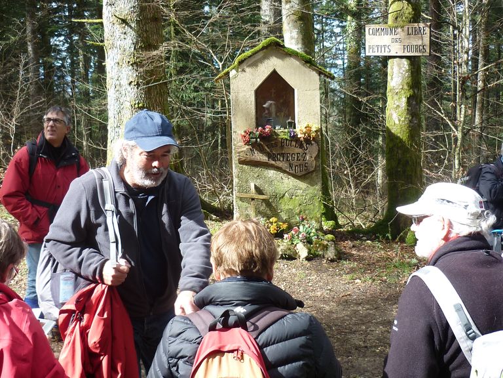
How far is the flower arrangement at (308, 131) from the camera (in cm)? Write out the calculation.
Endpoints: (296, 132), (320, 132)
Actual size ≈ 36.7 cm
Size in the image = 320 - 296 = 24 px
Focal length ≈ 500 px
Distance from the camera = focal length · actual size / size in the image = 500 · 36.7 / 24 = 764.6 cm
